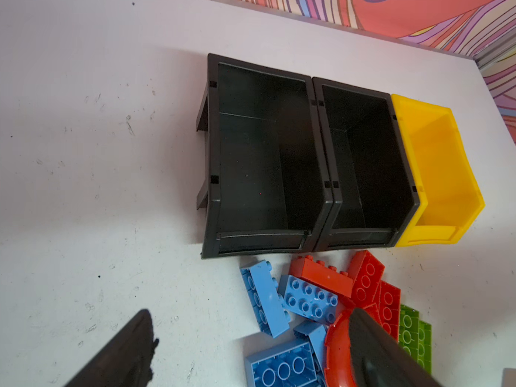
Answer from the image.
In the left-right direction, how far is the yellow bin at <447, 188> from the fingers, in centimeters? 29.5 centimeters right, roughly.
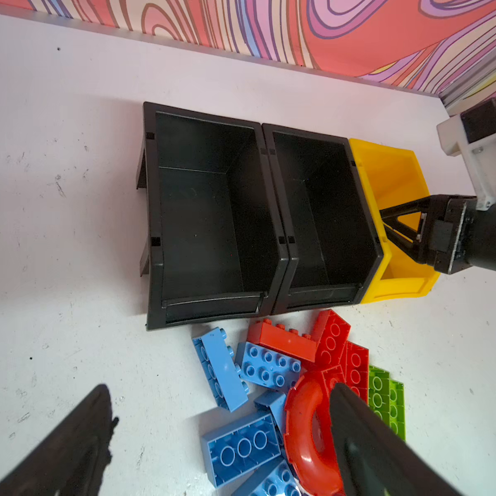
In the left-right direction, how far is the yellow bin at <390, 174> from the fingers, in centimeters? 24.6 centimeters right, roughly.
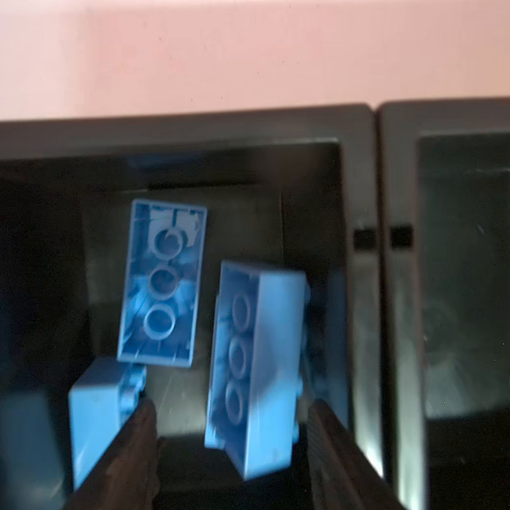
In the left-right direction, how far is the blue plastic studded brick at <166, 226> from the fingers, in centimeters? 2.8 centimeters left, roughly.
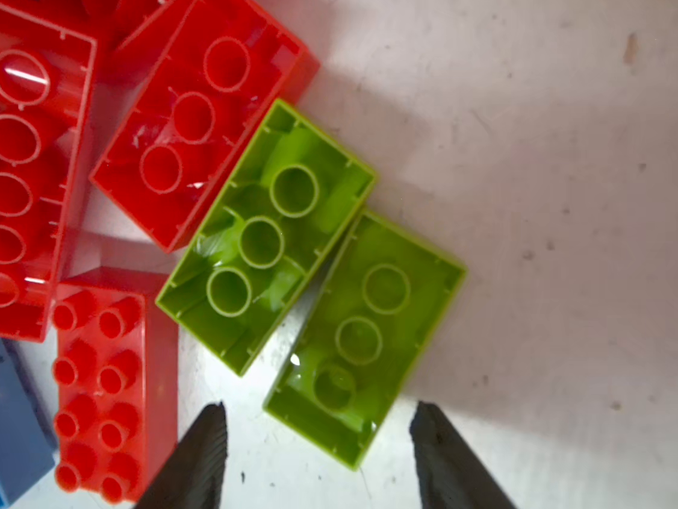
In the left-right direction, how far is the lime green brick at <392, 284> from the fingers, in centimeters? 1.9 centimeters right, roughly.
